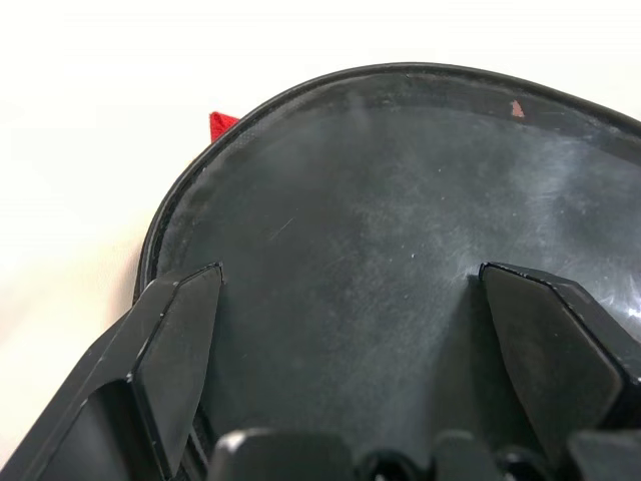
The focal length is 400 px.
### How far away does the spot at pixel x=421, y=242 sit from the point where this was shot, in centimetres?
11.2 centimeters

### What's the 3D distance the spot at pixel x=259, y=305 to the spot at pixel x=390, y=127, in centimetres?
7.7 centimeters

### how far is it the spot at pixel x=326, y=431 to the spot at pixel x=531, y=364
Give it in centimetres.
4.6 centimeters

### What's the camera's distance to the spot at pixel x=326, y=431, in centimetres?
8.8 centimeters

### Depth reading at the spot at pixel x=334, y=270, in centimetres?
10.8 centimeters

